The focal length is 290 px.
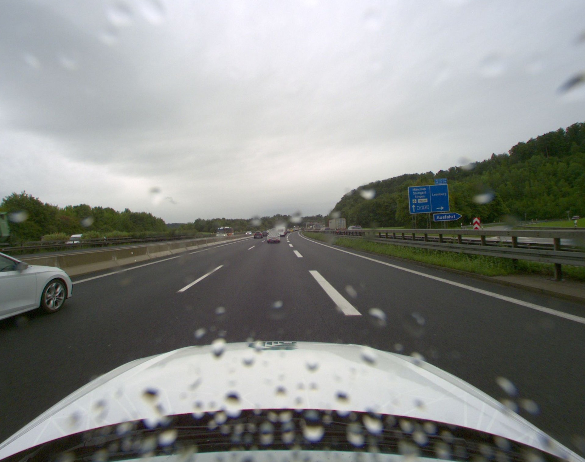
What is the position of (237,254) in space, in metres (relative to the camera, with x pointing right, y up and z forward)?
(-3.76, -1.58, 19.38)

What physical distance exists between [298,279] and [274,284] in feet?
3.79

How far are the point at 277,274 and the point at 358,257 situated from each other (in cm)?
755

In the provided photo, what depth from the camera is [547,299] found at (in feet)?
21.5

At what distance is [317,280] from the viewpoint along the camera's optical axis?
9091mm

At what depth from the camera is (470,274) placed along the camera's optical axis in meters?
10.1

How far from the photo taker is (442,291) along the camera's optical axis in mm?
7463

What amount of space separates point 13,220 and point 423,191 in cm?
4769

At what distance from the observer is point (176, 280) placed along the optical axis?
9.24 meters

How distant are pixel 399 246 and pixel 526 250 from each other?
8.00 meters

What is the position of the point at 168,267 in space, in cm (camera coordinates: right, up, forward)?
(-560, -162, 1275)

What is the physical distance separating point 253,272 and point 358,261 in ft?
18.0

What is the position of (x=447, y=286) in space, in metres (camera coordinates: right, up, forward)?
(4.00, -1.45, 8.09)

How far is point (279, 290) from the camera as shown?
7.50 m

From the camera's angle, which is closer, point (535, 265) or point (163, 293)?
point (163, 293)

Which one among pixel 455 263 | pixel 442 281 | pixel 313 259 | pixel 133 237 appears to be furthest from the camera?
pixel 133 237

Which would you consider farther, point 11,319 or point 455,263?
point 455,263

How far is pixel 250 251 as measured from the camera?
23373 mm

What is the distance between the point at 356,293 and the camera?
23.8 feet

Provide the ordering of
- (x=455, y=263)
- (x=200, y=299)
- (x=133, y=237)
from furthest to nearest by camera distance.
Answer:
(x=133, y=237) → (x=455, y=263) → (x=200, y=299)

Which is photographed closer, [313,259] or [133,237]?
[313,259]

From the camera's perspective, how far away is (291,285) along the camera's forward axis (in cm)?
831

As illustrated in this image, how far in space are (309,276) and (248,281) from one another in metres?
2.26
